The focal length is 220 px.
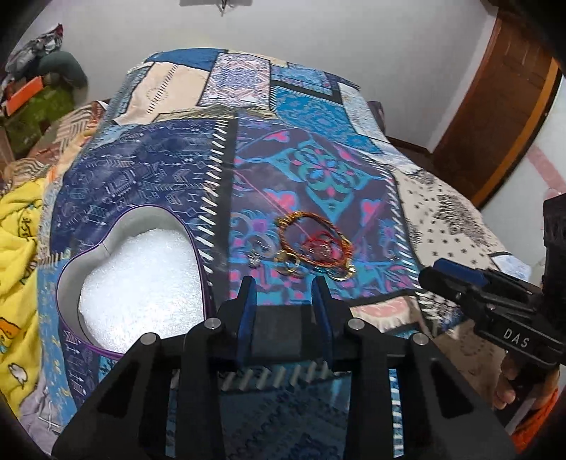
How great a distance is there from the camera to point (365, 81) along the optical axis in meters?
1.221

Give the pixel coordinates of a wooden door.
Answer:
(495, 105)

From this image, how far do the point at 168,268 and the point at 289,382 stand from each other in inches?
3.93

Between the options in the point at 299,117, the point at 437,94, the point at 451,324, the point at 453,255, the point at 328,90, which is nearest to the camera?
the point at 451,324

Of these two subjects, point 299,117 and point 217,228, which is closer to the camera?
point 217,228

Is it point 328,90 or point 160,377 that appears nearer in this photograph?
point 160,377

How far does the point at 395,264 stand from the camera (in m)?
0.202

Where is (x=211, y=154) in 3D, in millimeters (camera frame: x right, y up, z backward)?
(-73, 74, -201)

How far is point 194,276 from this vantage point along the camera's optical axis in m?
0.112

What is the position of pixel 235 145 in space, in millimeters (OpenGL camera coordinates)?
(-50, 85, -210)

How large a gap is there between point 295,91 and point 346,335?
0.617m

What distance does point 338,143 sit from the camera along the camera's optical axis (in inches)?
11.29

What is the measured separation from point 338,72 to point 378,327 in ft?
5.091

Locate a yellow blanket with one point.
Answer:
[18, 254]

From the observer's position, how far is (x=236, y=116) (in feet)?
0.838

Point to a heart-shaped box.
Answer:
(137, 283)

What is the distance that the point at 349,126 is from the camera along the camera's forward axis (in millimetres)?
518

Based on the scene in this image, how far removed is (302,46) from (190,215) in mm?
1399

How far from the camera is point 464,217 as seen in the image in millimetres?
226

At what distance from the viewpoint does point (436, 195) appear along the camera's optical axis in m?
0.262
